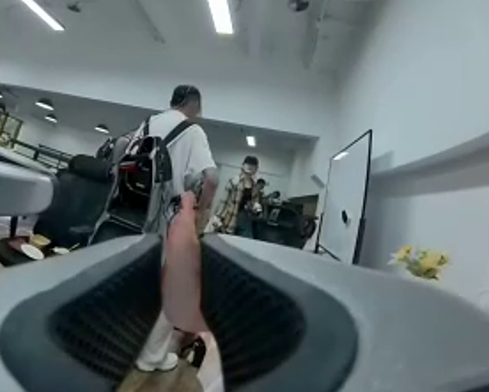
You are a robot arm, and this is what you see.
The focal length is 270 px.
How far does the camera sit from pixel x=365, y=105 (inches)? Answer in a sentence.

Pixel x=365, y=105 sits 92.0in from the camera.

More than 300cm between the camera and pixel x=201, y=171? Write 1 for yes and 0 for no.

0

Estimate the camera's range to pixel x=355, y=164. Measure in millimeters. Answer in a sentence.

Pixel x=355, y=164 appears at a camera distance of 2051mm.

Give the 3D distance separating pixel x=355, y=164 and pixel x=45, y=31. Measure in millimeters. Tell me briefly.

Straight-line distance, pixel x=355, y=164 to pixel x=45, y=31: 6219mm.

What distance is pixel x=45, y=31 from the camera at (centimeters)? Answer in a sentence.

Pixel x=45, y=31 appears at a camera distance of 391.3cm.

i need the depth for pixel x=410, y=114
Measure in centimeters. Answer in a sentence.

From where the picture was taken, pixel x=410, y=114 is about 151.0cm away.

